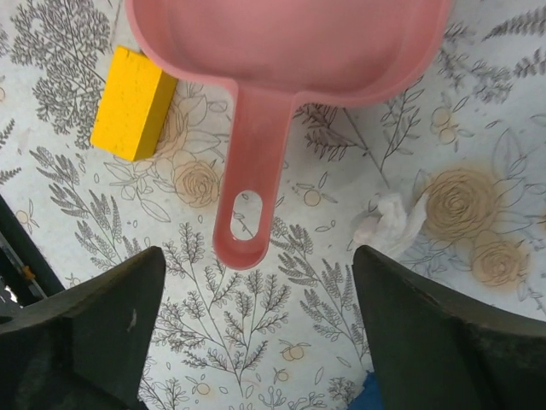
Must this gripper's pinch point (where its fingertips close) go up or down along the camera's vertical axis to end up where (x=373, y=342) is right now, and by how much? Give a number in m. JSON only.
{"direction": "down", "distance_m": 0.027}

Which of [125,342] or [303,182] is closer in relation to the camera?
[125,342]

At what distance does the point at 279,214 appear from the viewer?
0.210 m

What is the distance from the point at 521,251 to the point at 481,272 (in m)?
0.023

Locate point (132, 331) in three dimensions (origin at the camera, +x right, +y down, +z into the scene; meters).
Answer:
(-0.043, 0.039, 0.111)

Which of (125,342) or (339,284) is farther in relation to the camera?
(339,284)

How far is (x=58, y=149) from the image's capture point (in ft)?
0.690

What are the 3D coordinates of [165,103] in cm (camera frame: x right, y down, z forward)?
(-5.6, -5.3, 19.0)

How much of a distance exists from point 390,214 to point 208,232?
0.333ft

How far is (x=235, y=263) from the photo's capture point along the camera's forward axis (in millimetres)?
167

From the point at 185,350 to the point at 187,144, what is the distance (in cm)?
13.3

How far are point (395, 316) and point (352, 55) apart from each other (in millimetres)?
134

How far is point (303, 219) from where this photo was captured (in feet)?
0.686

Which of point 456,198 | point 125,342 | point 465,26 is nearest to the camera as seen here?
point 125,342

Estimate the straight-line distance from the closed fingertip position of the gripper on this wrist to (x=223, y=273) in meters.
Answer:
0.079

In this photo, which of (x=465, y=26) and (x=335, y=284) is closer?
(x=465, y=26)

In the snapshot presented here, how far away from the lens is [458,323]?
0.073m

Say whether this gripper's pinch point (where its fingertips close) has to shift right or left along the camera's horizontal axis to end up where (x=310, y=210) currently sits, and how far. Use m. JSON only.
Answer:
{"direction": "right", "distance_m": 0.027}

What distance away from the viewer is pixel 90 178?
21.3 cm

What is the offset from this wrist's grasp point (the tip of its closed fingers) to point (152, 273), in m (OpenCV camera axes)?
(-0.037, 0.005, -0.018)

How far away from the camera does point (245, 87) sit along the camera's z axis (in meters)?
0.159

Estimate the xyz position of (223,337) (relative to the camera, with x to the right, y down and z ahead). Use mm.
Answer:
(-32, 84, 232)

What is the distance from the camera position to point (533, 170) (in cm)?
19.4

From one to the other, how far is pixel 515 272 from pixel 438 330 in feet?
0.532

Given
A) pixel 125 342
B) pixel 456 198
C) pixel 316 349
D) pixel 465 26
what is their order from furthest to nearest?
1. pixel 316 349
2. pixel 456 198
3. pixel 465 26
4. pixel 125 342

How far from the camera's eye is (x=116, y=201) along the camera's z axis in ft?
0.706

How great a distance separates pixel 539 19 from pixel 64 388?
9.19 inches
